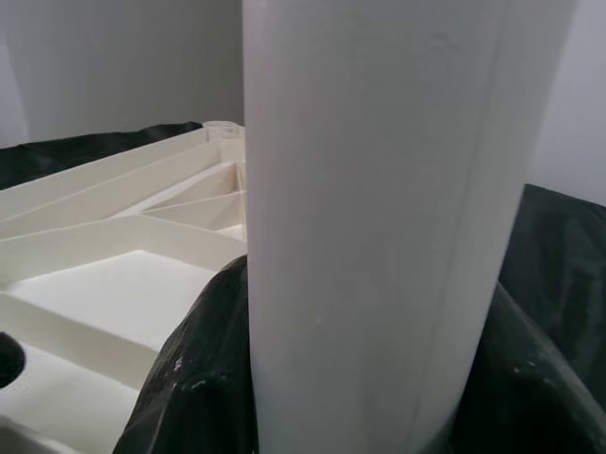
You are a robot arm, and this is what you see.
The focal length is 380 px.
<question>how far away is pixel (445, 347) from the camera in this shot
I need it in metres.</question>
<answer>Maybe 0.055 m.</answer>
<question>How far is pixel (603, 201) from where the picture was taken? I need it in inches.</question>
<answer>About 17.6 in from the camera.</answer>
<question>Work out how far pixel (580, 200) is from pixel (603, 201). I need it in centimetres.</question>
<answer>My estimate is 2.5 cm.</answer>
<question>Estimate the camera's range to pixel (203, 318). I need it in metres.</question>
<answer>Roughly 0.065 m.</answer>
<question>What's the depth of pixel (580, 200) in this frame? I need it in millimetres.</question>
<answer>471 mm.</answer>
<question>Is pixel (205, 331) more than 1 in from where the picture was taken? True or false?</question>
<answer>True.</answer>
